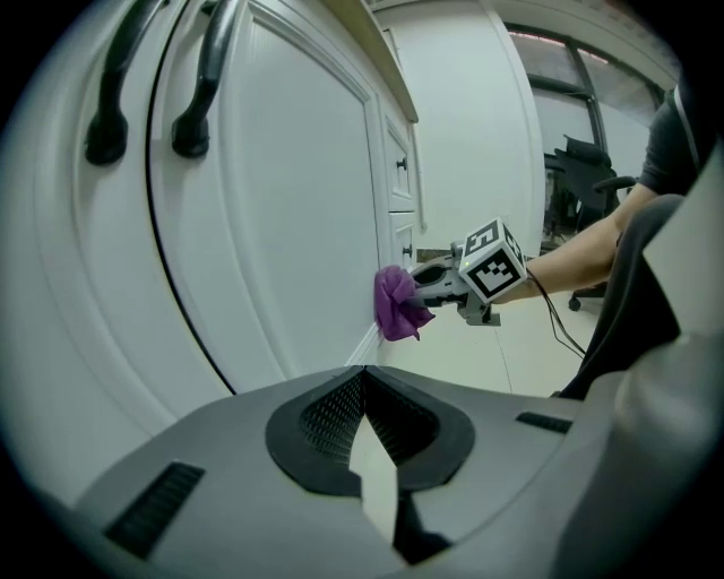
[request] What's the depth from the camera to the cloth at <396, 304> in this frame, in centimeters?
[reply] roughly 27.1 centimeters
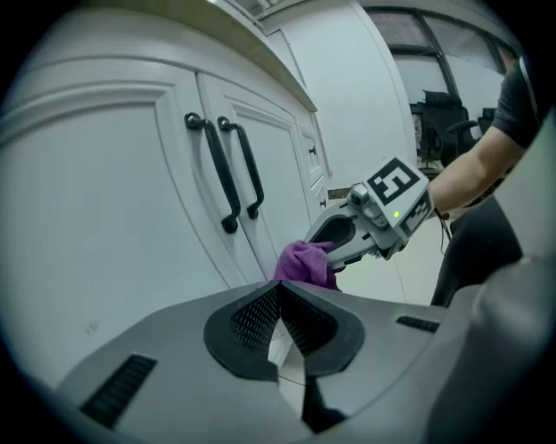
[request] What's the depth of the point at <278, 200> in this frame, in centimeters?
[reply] roughly 23.1 centimeters
